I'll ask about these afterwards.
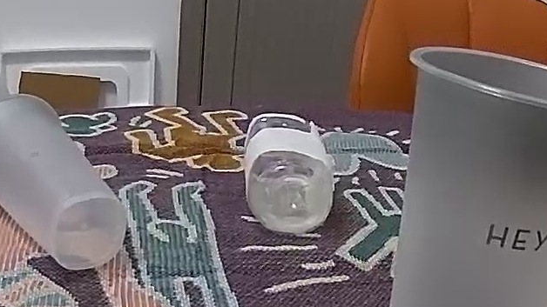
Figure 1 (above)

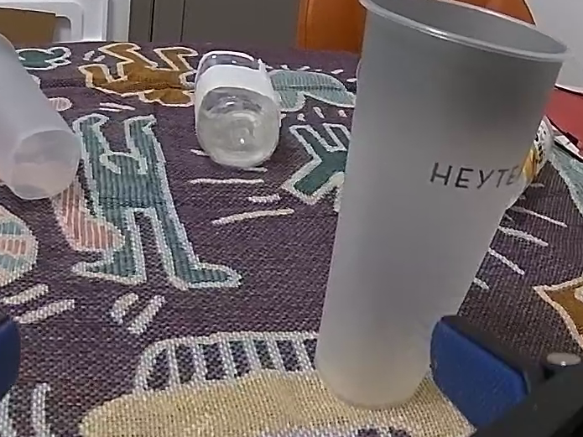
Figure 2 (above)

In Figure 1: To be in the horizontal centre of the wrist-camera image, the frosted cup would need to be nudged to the left.
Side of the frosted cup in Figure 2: right.
